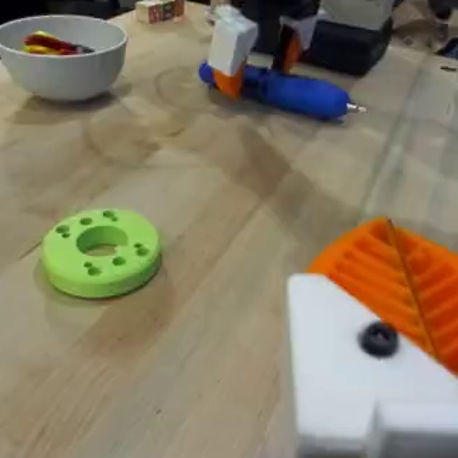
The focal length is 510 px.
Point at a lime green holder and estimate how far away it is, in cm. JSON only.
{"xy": [102, 245], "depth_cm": 41.7}
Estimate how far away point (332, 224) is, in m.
0.48
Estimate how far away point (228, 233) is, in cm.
45.0
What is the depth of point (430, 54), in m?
0.92
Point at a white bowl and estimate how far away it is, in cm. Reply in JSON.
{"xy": [61, 77], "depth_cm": 57.0}
